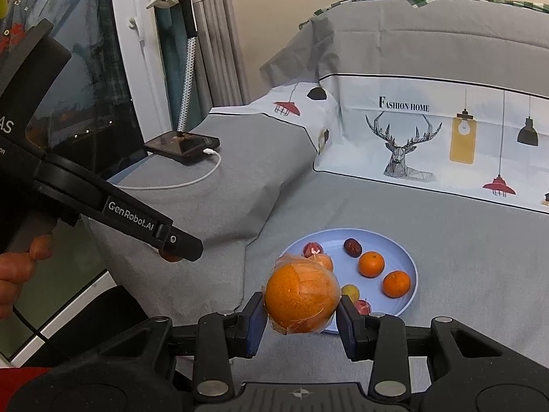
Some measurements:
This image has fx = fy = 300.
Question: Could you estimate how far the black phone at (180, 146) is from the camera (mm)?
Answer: Approximately 465 millimeters.

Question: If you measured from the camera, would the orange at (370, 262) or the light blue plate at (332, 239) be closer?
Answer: I'd say the orange.

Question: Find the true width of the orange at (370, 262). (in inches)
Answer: That'd be about 1.5 inches.

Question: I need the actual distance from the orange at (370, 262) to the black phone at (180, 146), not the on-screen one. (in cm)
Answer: They're about 35.7 centimeters apart.

